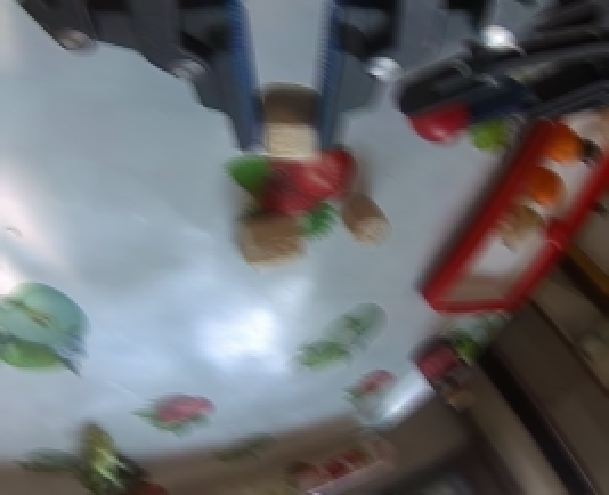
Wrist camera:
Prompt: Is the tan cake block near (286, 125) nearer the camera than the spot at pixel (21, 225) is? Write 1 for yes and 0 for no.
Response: 1

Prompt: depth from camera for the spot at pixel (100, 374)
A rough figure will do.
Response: 247 mm

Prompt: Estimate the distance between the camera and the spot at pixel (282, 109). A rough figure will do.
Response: 113 mm

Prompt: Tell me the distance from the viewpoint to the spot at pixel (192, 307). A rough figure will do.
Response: 240 mm

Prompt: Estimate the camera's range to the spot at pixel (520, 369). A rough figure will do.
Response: 1896 mm

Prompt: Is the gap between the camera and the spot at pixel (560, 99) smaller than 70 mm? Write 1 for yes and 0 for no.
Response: 0

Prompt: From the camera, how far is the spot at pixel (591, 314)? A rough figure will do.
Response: 1637 mm

